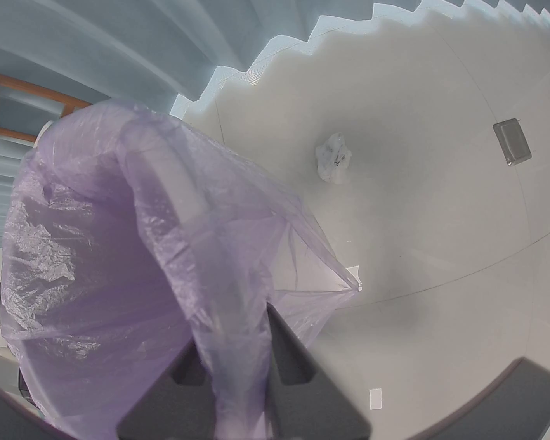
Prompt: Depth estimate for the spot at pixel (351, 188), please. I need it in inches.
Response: 19.2in

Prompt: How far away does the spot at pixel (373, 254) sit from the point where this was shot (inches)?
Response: 18.4in

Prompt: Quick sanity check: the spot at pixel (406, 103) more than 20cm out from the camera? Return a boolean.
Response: true

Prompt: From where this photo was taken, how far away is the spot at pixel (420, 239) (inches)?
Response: 17.0in

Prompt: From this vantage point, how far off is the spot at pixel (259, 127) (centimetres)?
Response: 57.0cm

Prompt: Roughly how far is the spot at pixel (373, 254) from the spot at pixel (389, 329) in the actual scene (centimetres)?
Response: 19.6cm

